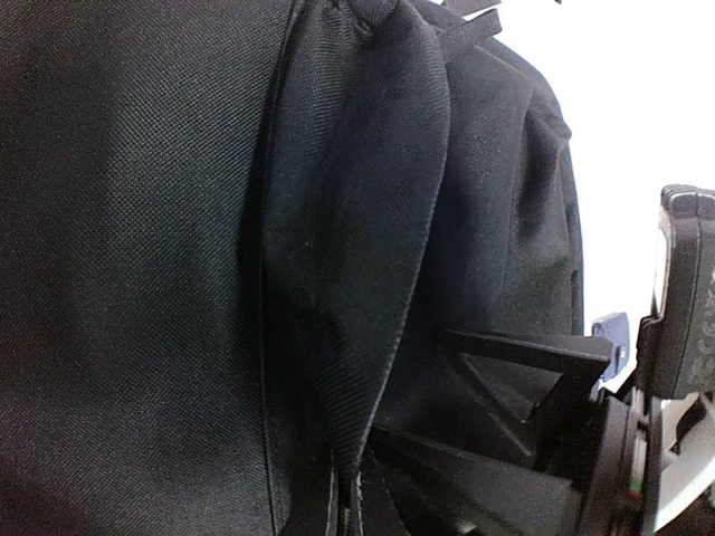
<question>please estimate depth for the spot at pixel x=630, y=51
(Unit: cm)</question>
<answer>46.2 centimeters.</answer>
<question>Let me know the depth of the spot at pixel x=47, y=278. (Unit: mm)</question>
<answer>I'd say 75 millimeters.</answer>
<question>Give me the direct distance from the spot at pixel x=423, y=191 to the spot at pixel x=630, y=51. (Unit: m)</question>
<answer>My estimate is 0.680 meters.</answer>
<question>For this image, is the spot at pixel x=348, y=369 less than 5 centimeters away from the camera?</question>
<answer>No</answer>
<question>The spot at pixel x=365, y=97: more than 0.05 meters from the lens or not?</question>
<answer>Yes</answer>
